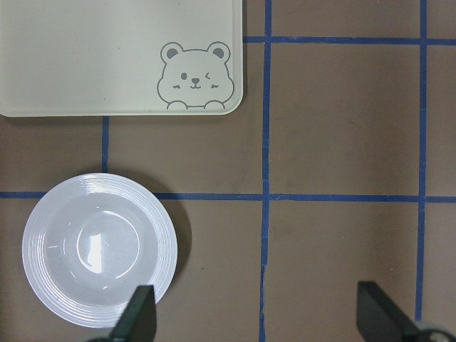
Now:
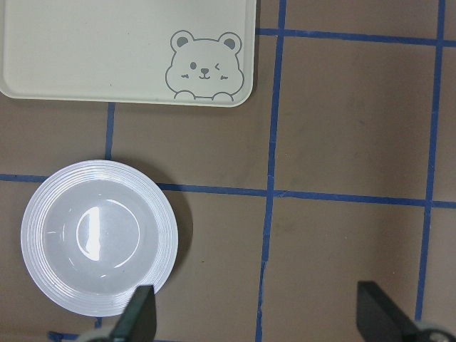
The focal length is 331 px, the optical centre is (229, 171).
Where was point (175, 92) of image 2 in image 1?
[168, 103]
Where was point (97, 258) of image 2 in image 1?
[99, 271]
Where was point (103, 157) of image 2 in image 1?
[100, 170]
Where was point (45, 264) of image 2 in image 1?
[47, 279]
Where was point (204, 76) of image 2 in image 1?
[195, 86]
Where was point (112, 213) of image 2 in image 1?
[111, 225]
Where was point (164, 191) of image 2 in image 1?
[162, 200]
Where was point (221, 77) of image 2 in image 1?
[212, 86]
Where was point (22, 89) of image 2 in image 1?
[17, 107]
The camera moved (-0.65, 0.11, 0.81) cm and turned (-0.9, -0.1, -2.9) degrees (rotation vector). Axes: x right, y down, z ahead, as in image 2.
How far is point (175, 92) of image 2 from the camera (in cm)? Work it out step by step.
Match in image 1: (168, 103)
Lens distortion: small
With the camera's turn undone = (168, 103) rotated by (0.9, 0.1, 2.9) degrees = (172, 95)
Shift in x = 172 − 175 = -3 px, too small to triangulate
Estimated depth ≈ 49.1 cm
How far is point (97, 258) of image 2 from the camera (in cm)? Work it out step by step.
Match in image 1: (99, 271)
Lens distortion: small
With the camera's turn undone = (99, 271) rotated by (0.9, 0.1, 2.9) degrees = (96, 259)
Shift in x = 96 − 97 = -1 px, too small to triangulate
Estimated depth ≈ 49.3 cm
